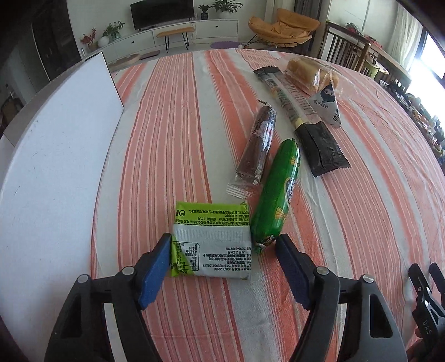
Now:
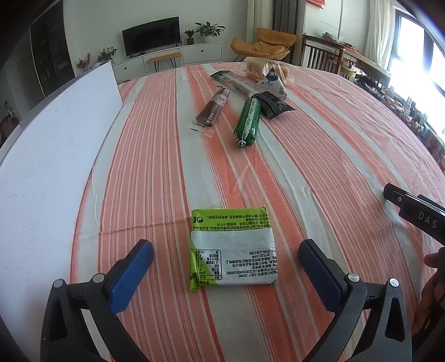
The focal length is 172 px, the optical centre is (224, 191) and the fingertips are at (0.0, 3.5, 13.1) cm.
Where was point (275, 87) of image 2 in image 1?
[330, 110]
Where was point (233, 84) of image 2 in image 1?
[280, 95]
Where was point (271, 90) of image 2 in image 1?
[325, 114]
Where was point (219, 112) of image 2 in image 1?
[269, 156]
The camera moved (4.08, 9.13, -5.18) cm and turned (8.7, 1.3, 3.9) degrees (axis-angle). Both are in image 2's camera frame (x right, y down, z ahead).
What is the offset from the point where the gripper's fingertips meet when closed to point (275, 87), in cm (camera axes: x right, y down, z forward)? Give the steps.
Match in image 1: (330, 110)
Lens distortion: too large to triangulate
Estimated depth: about 24.7 cm
Right of the camera: about 8.7 cm
Down from the camera: about -17.9 cm
From the fingertips = (right, down, depth) - fingertips = (8.7, -17.9, 24.7) - (0.0, 3.5, 13.1) = (8.7, -21.4, 11.6) cm
Between the fingers? no
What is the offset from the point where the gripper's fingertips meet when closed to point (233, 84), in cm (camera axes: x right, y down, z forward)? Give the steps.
Match in image 1: (280, 95)
Lens distortion: too large to triangulate
Estimated depth: about 26.0 cm
Right of the camera: about 1.6 cm
Down from the camera: about -18.9 cm
From the fingertips = (right, down, depth) - fingertips = (1.6, -18.9, 26.0) - (0.0, 3.5, 13.1) = (1.6, -22.4, 12.9) cm
Between the fingers? no
